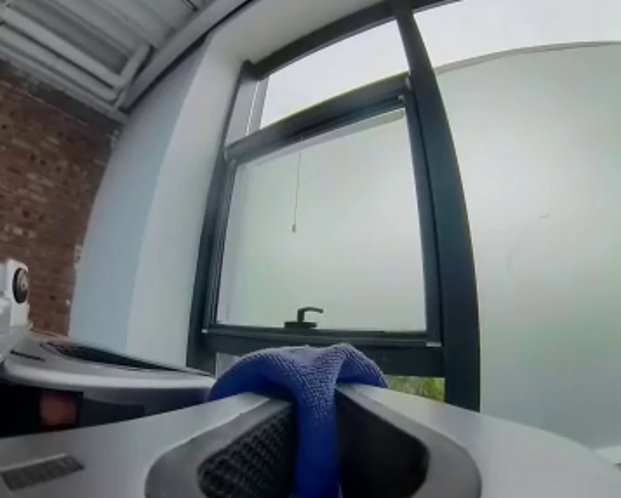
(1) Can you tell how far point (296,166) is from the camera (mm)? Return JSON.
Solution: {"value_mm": 961}
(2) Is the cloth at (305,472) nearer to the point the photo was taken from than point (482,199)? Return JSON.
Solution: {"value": true}
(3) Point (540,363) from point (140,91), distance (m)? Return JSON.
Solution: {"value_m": 2.502}
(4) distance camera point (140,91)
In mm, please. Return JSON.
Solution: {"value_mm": 1574}
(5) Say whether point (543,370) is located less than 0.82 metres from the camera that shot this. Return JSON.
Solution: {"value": true}
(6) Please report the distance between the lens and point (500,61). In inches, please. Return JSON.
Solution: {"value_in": 25.5}
